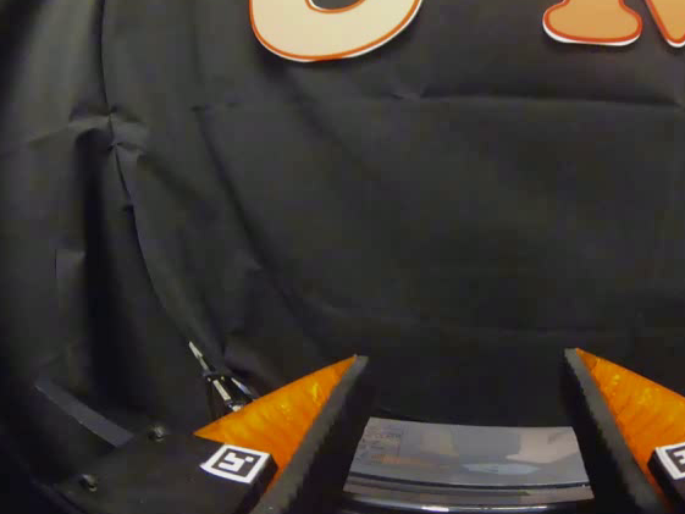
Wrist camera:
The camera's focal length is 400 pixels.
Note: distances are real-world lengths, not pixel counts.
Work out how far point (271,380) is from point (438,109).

Roughly 0.697 m

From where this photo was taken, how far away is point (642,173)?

Roughly 0.374 m

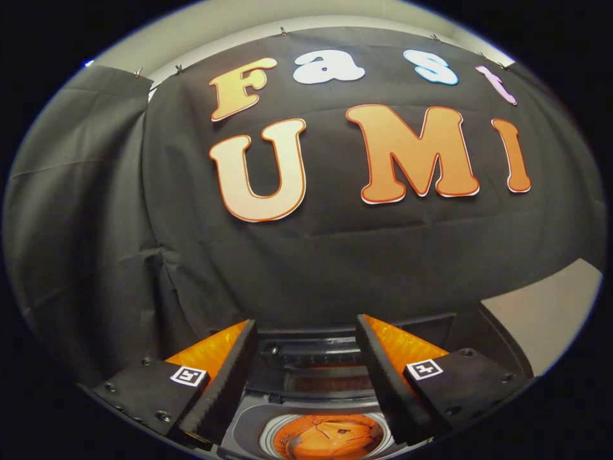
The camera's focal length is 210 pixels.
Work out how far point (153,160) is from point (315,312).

Roughly 0.876 m

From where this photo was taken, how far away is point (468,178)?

Roughly 0.457 m

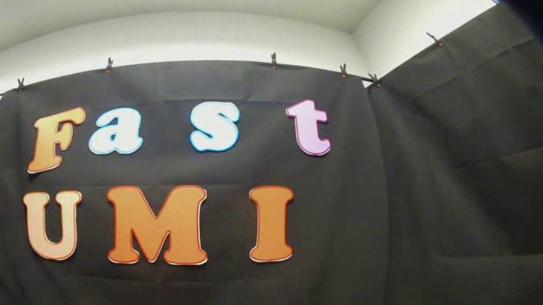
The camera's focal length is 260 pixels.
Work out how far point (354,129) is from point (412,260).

Roughly 0.724 m

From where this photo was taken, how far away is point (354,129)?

Roughly 1.210 m

